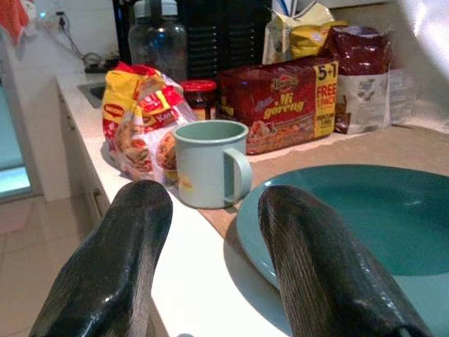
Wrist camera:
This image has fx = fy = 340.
The span of the noodle pack from edge to edge is 12.1 cm.
Between the noodle pack and the mug, the distance is 20.2 cm.
Tip to tip, the noodle pack measures about 18.1 cm.
The noodle pack and the mug differ in depth, and the closer of them is the mug.
